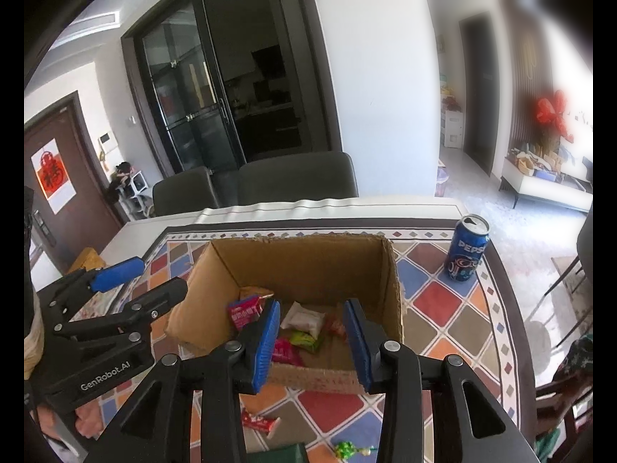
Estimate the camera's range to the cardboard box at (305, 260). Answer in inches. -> 10.6 inches
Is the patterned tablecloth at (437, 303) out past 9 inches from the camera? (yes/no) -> yes
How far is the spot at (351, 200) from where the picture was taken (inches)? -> 22.5 inches
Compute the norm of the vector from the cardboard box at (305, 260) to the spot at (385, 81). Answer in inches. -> 44.4 inches
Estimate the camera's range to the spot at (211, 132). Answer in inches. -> 53.9 inches
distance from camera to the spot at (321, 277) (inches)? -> 11.4 inches
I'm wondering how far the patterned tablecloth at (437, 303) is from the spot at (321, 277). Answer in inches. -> 7.8 inches
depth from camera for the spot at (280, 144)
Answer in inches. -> 122.4 inches
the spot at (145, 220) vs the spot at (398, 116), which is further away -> the spot at (398, 116)
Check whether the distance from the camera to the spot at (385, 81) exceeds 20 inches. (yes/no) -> yes
